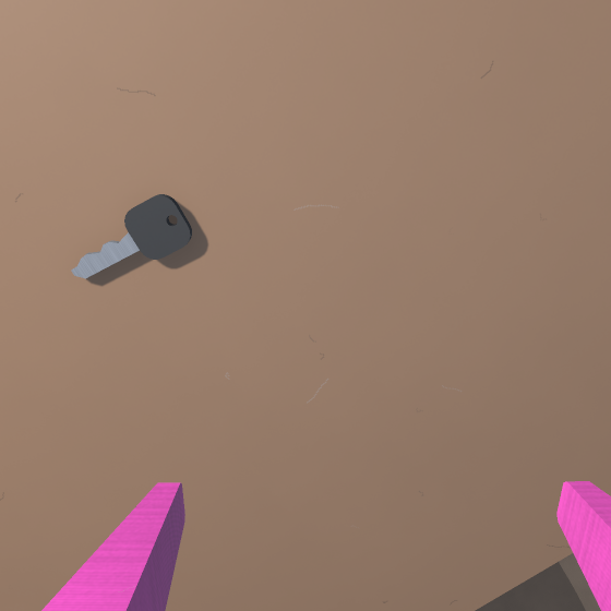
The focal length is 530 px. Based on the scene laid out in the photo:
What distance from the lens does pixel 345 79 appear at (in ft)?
0.577

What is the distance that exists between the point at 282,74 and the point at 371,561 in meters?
0.215

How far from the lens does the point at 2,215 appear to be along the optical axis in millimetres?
192

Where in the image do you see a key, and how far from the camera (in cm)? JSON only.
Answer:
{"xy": [142, 236], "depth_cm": 19.1}

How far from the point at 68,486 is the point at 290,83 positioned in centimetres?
19.4

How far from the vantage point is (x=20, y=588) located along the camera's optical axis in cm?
25.7

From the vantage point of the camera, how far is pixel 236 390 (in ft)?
0.714

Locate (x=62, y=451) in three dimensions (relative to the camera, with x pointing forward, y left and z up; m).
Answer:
(0.229, 0.105, -0.063)

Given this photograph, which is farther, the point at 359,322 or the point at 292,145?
the point at 359,322

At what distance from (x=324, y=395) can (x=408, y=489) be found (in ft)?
0.200

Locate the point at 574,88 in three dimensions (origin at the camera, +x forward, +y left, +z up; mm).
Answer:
(177, -90, 73)

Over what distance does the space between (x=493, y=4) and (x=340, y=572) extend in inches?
9.56

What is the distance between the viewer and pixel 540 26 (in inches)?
6.69

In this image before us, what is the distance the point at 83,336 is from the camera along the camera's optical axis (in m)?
0.209

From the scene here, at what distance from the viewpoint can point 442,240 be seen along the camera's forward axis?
19.5 centimetres

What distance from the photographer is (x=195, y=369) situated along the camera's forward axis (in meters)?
0.214

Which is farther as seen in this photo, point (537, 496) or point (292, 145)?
point (537, 496)

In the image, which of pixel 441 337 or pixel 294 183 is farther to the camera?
pixel 441 337
